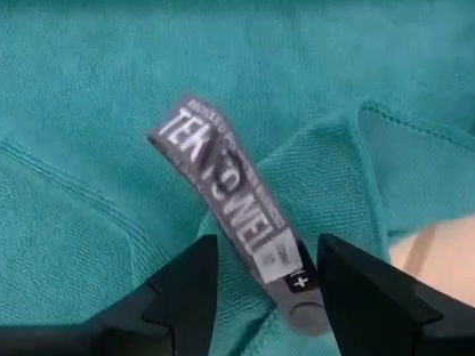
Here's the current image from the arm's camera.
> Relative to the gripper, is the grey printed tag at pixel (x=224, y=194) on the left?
Yep.
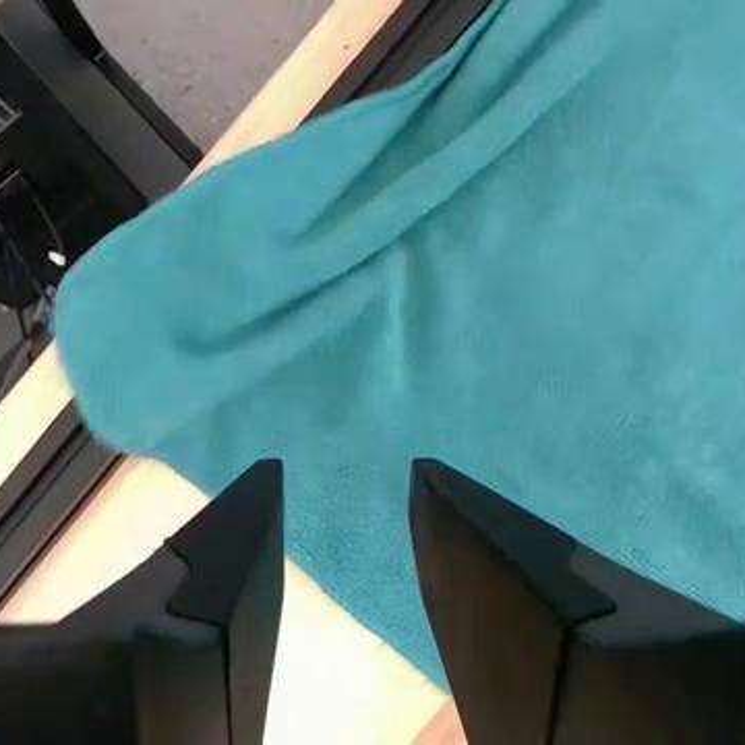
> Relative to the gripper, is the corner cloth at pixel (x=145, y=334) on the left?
Yep.
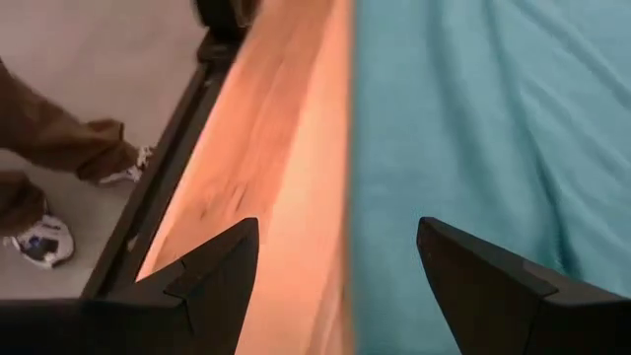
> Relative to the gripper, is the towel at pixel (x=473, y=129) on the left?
Nope.
